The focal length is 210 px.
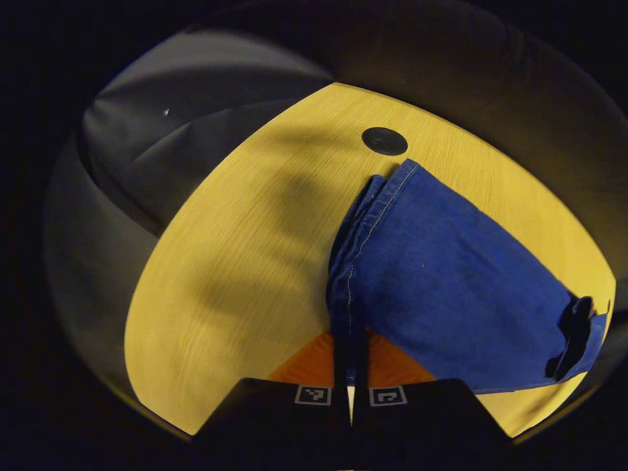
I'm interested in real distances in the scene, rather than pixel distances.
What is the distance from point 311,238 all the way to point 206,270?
0.099 m

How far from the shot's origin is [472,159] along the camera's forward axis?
0.217m

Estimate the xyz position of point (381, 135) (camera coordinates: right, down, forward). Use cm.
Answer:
(7.7, -14.3, 22.9)

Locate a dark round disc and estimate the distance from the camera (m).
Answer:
(384,140), 0.225 m

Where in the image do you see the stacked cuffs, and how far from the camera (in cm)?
(354, 262), 16.3 cm

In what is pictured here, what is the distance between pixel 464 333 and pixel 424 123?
12.50 inches

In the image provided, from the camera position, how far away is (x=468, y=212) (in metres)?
0.174

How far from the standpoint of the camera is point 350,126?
0.235m

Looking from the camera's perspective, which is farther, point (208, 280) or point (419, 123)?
point (419, 123)

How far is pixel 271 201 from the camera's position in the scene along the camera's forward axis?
19.2cm

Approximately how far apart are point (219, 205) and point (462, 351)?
27.3 centimetres

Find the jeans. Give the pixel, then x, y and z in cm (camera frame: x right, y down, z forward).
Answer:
[453,288], at (11.8, 5.3, 15.0)

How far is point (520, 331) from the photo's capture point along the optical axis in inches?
4.57

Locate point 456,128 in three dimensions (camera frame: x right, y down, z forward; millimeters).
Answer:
(218, -205, 244)

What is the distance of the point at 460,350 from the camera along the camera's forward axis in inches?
4.88

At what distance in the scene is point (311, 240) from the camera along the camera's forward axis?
0.176 meters

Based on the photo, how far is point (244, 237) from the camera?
0.178 m

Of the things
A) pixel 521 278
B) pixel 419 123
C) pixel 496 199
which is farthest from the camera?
pixel 419 123

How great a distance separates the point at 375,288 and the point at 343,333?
0.047 meters

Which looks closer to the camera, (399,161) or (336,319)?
(336,319)
